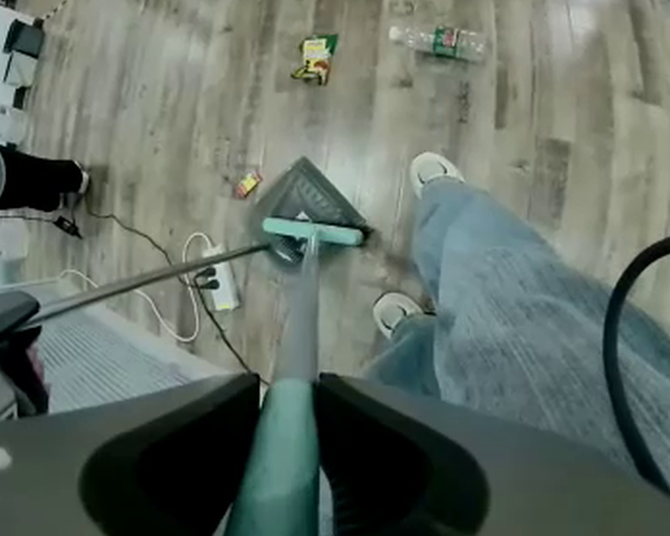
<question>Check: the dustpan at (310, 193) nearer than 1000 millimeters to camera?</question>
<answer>yes</answer>
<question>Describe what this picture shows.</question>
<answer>A gripper holds a green-handled tool over a dustpan on a wood-look floor, with litter, cables and people's legs nearby.</answer>
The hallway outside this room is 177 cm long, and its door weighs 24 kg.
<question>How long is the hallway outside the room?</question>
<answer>The hallway is 177 cm long.</answer>
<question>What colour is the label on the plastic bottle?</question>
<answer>Mostly green</answer>
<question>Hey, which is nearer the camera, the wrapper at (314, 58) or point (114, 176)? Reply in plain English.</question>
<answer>Of the wrapper at (314, 58) and point (114, 176), the camera is closer to the wrapper at (314, 58).</answer>
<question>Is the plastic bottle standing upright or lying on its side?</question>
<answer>It is lying on its side.</answer>
